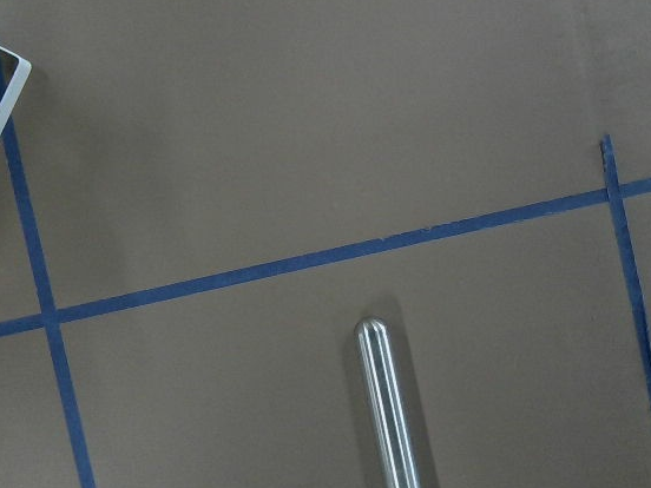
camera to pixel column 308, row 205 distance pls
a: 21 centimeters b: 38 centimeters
b
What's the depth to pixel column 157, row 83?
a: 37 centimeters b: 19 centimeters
a
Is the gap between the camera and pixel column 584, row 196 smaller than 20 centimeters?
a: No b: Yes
a
